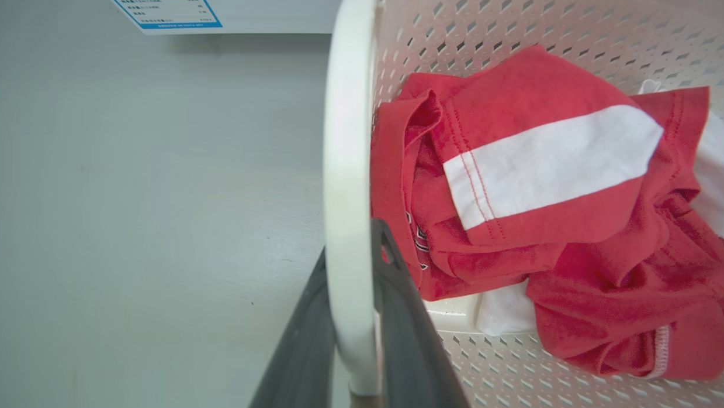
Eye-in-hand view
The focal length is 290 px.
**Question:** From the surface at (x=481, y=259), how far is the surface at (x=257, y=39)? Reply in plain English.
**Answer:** It comes to 26.3 cm.

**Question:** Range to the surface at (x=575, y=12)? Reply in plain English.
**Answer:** The depth is 15.7 cm.

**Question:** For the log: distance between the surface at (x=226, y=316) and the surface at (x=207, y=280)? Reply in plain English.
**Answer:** Somewhere around 3.4 cm.

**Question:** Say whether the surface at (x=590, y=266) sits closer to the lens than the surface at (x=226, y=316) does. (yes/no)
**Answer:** Yes.

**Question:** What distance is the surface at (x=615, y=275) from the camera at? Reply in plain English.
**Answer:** Estimated at 15.3 cm.

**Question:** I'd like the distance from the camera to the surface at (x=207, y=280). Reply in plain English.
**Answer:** I'd say 22.5 cm.

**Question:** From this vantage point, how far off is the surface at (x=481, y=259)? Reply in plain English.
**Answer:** About 16.2 cm from the camera.

